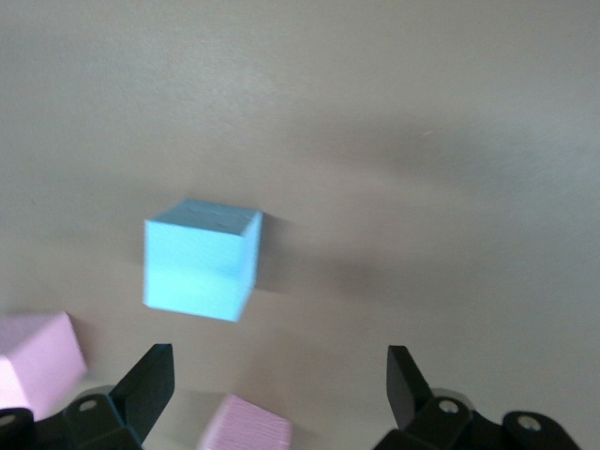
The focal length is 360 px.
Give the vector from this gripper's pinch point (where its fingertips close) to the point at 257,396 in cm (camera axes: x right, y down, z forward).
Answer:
(-3.1, 8.8, 16.1)

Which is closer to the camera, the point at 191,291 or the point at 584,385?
the point at 191,291

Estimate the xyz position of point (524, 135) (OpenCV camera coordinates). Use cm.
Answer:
(15.0, -6.4, 24.5)

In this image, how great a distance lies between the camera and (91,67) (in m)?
0.250

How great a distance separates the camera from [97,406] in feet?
0.341

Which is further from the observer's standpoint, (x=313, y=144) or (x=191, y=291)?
(x=313, y=144)

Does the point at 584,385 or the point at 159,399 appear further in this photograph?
the point at 584,385

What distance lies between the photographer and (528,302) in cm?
27.9

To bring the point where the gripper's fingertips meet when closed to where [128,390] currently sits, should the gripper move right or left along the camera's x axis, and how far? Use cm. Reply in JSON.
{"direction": "left", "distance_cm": 4.6}

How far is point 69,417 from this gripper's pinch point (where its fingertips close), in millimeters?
85

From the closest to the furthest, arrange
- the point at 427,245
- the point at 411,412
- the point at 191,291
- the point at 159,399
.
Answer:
1. the point at 411,412
2. the point at 159,399
3. the point at 191,291
4. the point at 427,245

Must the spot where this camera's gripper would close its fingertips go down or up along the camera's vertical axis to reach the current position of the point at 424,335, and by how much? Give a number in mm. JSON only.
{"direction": "down", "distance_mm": 24}

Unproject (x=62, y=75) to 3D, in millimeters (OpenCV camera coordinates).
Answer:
(-169, -108, 253)

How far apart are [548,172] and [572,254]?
0.066 meters

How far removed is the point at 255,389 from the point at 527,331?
232 millimetres

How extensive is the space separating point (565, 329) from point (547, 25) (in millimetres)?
222

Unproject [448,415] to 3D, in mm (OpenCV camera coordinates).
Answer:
(40, 52, 100)

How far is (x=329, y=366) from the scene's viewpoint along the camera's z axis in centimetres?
31.0

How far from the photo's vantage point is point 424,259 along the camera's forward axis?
10.83 inches

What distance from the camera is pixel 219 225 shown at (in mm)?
230

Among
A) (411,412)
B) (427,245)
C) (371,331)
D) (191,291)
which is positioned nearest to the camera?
(411,412)

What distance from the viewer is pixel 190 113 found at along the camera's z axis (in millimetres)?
255

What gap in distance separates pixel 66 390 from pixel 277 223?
0.230 m

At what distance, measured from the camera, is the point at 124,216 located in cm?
28.2

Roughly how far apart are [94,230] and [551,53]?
34.8 centimetres

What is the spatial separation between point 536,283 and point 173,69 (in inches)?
12.08

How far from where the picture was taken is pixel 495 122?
9.59 inches
